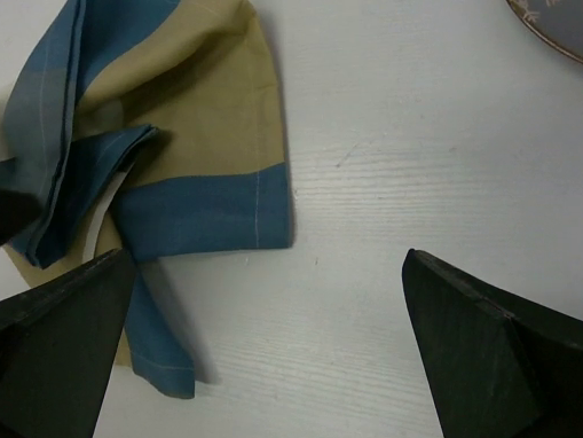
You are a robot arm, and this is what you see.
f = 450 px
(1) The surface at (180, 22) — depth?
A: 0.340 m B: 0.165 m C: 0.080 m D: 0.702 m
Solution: A
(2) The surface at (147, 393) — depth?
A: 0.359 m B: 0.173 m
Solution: A
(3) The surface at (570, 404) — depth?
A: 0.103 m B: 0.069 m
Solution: B
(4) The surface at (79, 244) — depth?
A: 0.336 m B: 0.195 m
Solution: A
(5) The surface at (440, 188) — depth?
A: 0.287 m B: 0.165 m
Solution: A
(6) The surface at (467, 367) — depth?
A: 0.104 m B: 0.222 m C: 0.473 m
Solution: A
